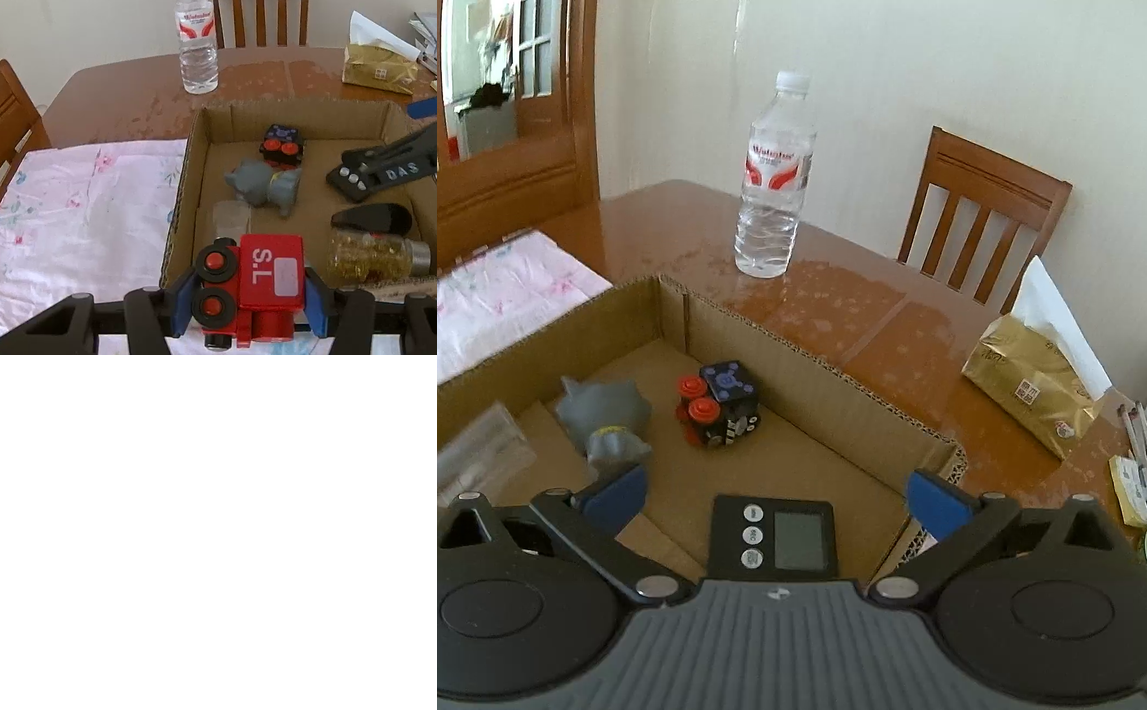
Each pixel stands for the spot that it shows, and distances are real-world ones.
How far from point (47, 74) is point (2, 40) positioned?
1.048 feet

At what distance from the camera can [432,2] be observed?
1003 mm

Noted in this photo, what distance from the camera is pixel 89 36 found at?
1256 mm

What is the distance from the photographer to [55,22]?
3.902 ft

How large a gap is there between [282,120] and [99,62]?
4.031 feet

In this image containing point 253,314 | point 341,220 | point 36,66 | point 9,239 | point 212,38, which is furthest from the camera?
point 36,66

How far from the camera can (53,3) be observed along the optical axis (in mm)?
1120

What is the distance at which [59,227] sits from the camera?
0.374 metres

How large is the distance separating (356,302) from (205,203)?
0.915 feet

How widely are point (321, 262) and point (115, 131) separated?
36.8cm

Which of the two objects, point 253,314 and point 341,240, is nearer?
point 253,314

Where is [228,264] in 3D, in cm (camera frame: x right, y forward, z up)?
(0.4, 12.9, -3.5)

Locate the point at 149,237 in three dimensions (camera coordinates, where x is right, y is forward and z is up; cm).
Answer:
(-7.7, 35.0, -6.6)

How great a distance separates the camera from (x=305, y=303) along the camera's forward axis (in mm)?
117

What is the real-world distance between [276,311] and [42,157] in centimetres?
47.7

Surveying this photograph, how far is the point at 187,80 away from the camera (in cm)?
52.6

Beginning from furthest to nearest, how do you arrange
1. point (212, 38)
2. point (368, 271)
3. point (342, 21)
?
point (342, 21)
point (212, 38)
point (368, 271)

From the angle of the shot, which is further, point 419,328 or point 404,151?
point 404,151

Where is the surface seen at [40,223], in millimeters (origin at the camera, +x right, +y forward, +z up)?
(-239, 382, -57)

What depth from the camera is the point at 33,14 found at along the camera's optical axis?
45.16 inches

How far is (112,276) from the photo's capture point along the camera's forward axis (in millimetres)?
319

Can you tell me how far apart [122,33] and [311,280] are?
4.532ft
